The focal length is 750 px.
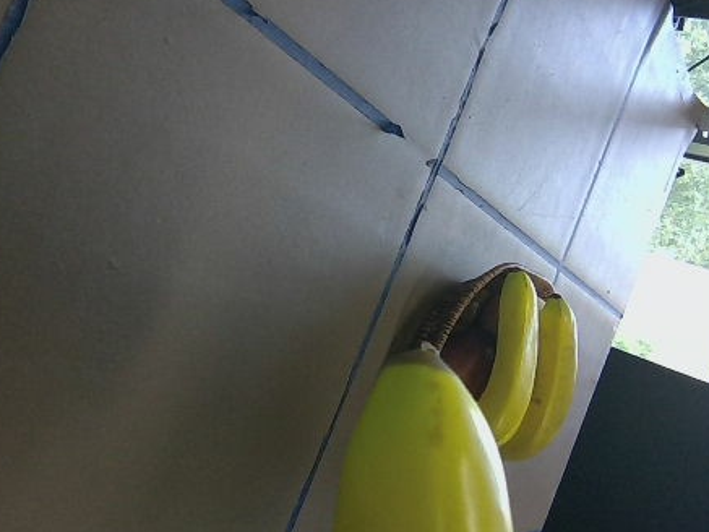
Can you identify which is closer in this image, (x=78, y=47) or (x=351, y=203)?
(x=78, y=47)

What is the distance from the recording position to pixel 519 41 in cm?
71.3

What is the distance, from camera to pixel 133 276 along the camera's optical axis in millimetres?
430

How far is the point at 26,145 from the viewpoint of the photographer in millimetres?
354

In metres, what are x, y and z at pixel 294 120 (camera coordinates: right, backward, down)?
(-0.040, -0.496, -0.096)

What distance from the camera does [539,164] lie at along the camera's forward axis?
840mm

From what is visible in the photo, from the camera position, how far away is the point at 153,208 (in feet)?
1.395

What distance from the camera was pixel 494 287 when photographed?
74.4cm

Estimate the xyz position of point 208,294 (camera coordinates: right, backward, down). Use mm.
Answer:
(-93, -483, 18)

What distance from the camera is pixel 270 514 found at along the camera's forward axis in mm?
618

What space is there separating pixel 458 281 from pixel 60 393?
0.440m

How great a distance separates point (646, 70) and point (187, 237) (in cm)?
81.7

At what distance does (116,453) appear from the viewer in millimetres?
462

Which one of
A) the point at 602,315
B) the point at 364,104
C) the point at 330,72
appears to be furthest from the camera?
the point at 602,315

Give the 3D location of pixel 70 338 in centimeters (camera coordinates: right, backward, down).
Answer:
(-15.2, -40.9, 3.8)

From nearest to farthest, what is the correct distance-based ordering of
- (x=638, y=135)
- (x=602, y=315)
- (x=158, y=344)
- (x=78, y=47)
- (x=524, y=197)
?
1. (x=78, y=47)
2. (x=158, y=344)
3. (x=524, y=197)
4. (x=638, y=135)
5. (x=602, y=315)

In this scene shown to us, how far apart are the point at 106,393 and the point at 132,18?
0.210 m

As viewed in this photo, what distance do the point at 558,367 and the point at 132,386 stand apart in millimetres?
446

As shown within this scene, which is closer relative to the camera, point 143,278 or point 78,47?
point 78,47

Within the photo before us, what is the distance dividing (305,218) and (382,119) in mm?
103

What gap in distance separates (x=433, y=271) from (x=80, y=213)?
1.290ft

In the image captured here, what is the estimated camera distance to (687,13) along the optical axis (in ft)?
3.837

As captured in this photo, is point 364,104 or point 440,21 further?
point 440,21
